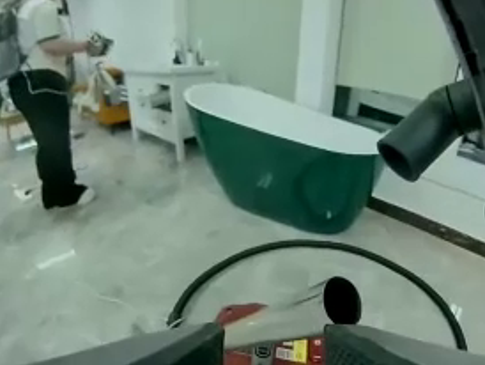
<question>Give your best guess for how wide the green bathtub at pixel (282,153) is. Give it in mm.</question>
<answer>1003 millimeters</answer>
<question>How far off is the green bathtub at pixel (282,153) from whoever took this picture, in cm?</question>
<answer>126.0 centimeters</answer>
